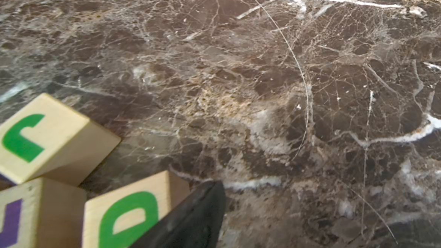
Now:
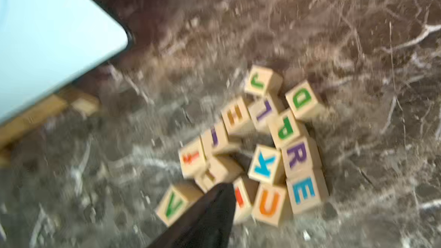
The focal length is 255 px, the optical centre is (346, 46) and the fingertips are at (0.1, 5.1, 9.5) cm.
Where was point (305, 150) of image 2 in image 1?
out of view
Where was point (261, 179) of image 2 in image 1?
out of view
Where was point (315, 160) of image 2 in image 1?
out of view
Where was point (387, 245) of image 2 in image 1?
out of view
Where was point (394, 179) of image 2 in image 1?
out of view
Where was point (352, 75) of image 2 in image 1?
[280, 175]
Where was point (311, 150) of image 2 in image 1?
out of view
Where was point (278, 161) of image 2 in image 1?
out of view
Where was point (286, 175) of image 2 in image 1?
out of view
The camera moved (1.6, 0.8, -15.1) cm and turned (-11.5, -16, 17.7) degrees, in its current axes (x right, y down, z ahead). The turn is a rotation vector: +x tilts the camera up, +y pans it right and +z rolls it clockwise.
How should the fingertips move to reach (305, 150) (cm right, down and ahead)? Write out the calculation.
Match in image 1: out of view, so can't triangulate
Estimated depth: about 26.1 cm
Right of the camera: about -4.2 cm
Down from the camera: about 9.9 cm
From the fingertips = (right, down, depth) - fingertips = (-4.2, 9.9, 26.1) - (0.1, 5.1, 9.5) = (-4.3, 4.8, 16.6) cm
Between the fingers? no
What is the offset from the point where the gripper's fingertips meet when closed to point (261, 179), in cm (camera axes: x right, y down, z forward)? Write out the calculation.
Match in image 1: out of view, so can't triangulate
Estimated depth: about 26.0 cm
Right of the camera: about -8.7 cm
Down from the camera: about 12.6 cm
From the fingertips = (right, down, depth) - fingertips = (-8.7, 12.6, 26.0) - (0.1, 5.1, 9.5) = (-8.8, 7.5, 16.5) cm
Between the fingers? no
